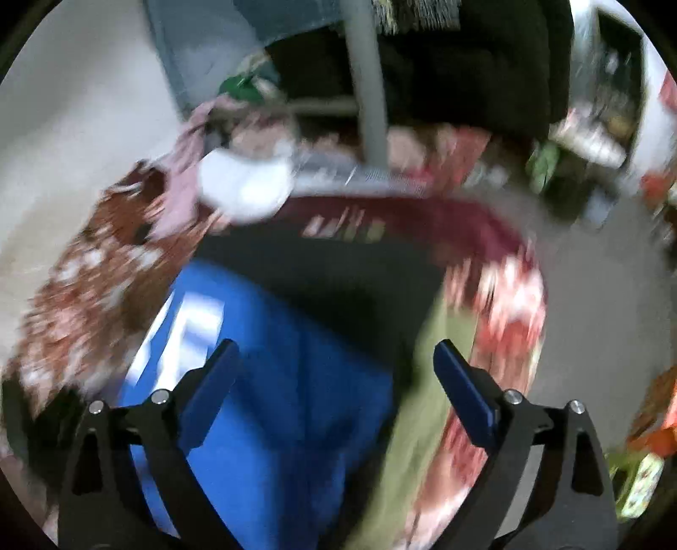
How far away from the viewer does the spot at pixel (188, 394) sit in metres? Answer in a sentence.
The distance between the camera and the spot at pixel (188, 394) comes out to 0.072 m.

Quick sanity check: the spot at pixel (246, 137) more than 0.3 m out from the camera? (Y/N)
Y

What's the camera depth reading for the spot at pixel (116, 298) in metres? Answer in a sentence.
From the lens, the spot at pixel (116, 298) is about 0.466 m away.

Where along the depth axis is the spot at pixel (141, 167), counting from the camera in metres? Answer in a sentence.
The z-distance from the camera to the spot at pixel (141, 167) is 0.687 m.

Could you check if the spot at pixel (483, 217) is closer to the camera than 0.7 m? (Y/N)
Y

